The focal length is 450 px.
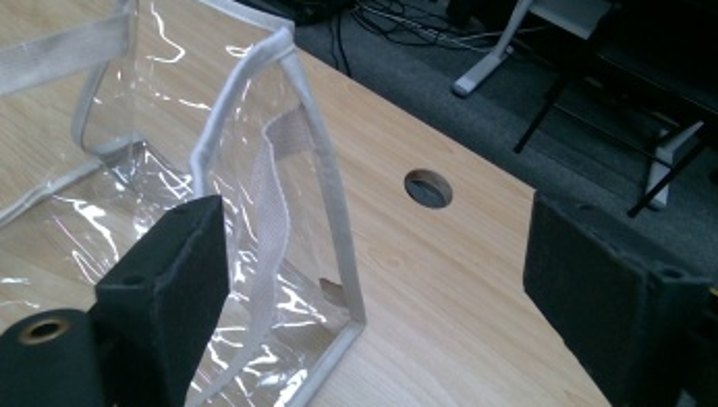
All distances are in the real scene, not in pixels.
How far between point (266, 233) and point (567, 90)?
1.937 m

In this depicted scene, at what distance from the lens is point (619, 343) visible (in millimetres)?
74

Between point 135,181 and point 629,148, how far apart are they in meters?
1.803

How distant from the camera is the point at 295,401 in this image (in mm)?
277

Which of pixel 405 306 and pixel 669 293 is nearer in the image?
pixel 669 293

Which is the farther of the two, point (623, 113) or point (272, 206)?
point (623, 113)

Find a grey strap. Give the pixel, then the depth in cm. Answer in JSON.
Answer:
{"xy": [262, 198], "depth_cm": 19.8}

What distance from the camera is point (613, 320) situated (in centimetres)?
7.5

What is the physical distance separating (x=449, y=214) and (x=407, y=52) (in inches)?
56.82

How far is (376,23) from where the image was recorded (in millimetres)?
1806

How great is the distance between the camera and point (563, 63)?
6.207 feet

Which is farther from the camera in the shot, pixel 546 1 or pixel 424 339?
pixel 546 1

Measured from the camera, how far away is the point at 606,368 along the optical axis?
0.252 feet

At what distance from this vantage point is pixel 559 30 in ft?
5.950

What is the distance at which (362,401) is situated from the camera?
0.298 metres

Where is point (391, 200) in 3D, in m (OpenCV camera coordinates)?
(0.029, -0.003, 0.412)

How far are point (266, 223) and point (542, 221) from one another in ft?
0.426

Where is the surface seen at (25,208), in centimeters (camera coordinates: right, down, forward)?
(-24.1, 0.4, 31.4)
